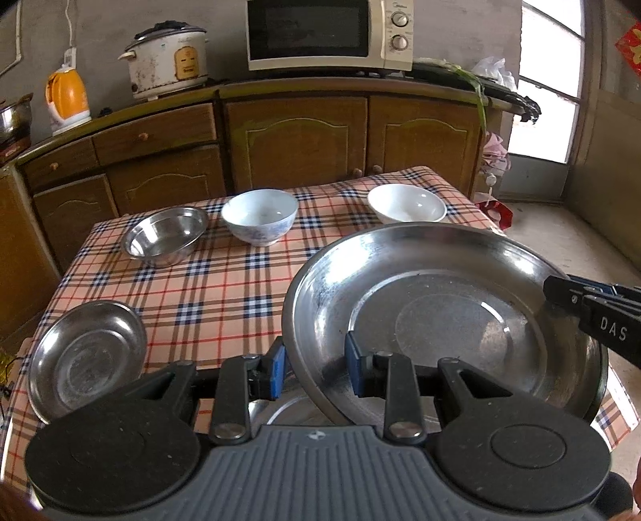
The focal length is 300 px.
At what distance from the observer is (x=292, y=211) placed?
496mm

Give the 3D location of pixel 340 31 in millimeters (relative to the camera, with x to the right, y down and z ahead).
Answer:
(56, -648, 604)

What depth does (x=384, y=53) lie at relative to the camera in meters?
0.647

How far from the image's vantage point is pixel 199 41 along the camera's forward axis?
2.213 feet

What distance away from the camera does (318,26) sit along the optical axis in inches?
23.25

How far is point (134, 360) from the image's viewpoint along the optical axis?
320mm

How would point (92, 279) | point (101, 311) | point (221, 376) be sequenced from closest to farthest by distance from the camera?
point (221, 376) < point (101, 311) < point (92, 279)

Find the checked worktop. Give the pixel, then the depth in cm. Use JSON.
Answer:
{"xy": [208, 296], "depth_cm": 41.5}

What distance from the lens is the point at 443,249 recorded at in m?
0.225

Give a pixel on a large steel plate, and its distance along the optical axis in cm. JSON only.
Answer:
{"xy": [440, 320], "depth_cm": 18.7}

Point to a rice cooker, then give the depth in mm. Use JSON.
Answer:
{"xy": [168, 60], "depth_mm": 631}

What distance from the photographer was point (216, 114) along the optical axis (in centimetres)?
65.1

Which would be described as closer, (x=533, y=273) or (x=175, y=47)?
(x=533, y=273)

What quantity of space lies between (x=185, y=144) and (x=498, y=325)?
2.552 ft

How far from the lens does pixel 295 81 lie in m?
0.626

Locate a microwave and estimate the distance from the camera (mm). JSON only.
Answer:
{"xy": [329, 34], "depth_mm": 608}

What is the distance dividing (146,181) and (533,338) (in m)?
0.912

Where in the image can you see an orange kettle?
[66, 100]

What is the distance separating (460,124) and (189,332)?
0.863 meters

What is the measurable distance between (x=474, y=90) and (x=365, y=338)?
844 mm

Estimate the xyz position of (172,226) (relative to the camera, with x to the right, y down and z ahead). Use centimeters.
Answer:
(-27.7, -8.9, 51.2)

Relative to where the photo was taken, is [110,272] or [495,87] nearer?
[110,272]
